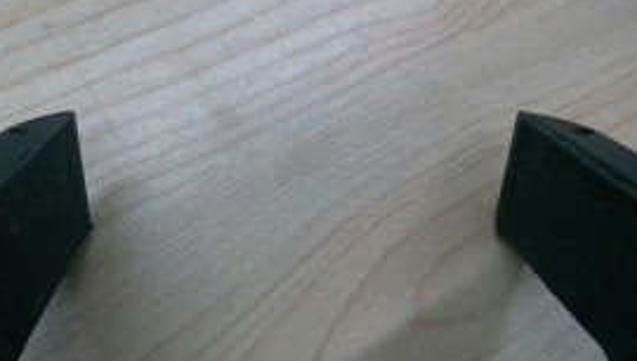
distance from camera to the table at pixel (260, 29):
12 centimetres
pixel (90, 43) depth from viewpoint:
11 centimetres
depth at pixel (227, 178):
10 centimetres
